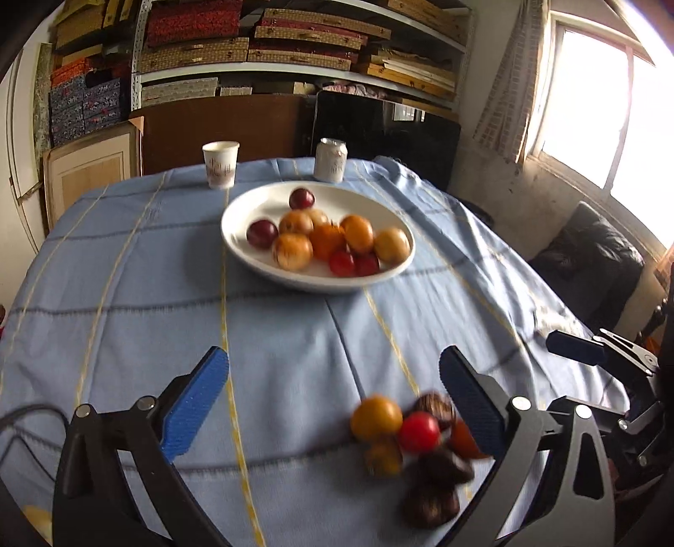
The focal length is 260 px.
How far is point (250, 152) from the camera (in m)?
1.151
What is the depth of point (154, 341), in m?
0.197
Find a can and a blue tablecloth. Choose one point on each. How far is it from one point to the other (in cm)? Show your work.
Can: pixel (331, 160), depth ≈ 49.2 cm
Blue tablecloth: pixel (127, 274), depth ≈ 24.7 cm
Offset across the image ≈ 34.4 cm
Depth offset = 49.2 − 24.7 = 24.5 cm
Straight-line distance = √(offset across the image² + depth offset²) = √(34.4² + 24.5²) = 42.2 cm
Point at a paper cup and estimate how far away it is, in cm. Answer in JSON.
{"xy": [220, 163], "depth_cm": 41.4}
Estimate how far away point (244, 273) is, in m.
0.284
